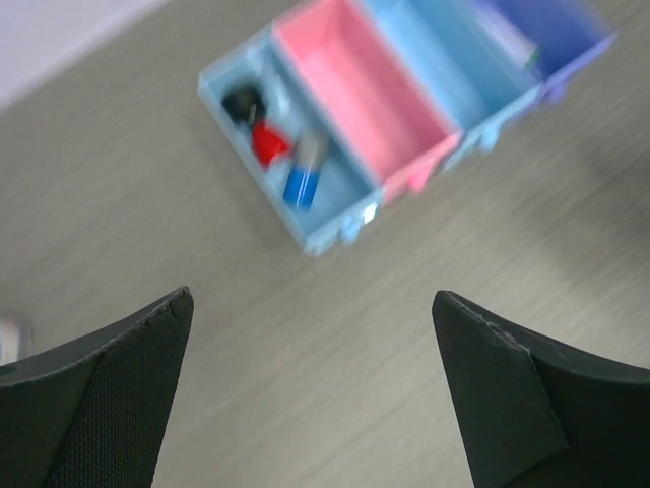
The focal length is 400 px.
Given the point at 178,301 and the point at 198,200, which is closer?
the point at 178,301

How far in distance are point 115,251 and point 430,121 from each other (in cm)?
31.5

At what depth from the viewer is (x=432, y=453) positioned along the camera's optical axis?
1.168 feet

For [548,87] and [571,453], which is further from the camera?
[548,87]

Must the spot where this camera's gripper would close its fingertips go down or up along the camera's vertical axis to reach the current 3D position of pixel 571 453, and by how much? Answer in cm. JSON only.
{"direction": "down", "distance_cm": 1.9}

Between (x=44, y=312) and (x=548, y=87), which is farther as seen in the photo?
(x=44, y=312)

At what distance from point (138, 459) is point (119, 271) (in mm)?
312

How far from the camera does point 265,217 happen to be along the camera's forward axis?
1.244 ft

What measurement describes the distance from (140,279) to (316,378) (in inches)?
7.48

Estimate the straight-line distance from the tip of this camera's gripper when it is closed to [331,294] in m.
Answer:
0.224

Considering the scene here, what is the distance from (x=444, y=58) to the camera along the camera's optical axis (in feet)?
1.264

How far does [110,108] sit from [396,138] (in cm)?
28.4

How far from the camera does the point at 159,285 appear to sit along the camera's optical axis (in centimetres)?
37.5

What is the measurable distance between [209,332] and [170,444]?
10.6 centimetres

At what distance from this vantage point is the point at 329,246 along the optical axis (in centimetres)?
37.5

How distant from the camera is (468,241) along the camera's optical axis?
373 millimetres

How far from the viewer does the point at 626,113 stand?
0.380m

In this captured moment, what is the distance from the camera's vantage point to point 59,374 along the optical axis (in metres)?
0.072

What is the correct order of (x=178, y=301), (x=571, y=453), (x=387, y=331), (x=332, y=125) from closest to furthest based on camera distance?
(x=571, y=453), (x=178, y=301), (x=332, y=125), (x=387, y=331)

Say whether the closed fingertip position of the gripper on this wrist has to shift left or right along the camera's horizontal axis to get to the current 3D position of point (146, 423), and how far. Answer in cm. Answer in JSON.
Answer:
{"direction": "left", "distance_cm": 4.6}

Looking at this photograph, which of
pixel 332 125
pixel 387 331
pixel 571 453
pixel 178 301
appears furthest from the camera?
pixel 387 331

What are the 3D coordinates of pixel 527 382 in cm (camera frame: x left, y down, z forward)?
(-4.3, 2.9, 8.4)

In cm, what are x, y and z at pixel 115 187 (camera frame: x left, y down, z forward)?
(20.5, -5.7, 38.5)

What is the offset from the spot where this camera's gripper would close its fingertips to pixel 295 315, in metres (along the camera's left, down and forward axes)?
(0.025, 0.046, 0.221)

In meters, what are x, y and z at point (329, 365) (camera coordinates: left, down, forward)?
(-0.003, 0.109, 0.365)

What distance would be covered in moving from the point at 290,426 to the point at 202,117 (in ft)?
0.999

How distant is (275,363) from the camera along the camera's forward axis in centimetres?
36.7
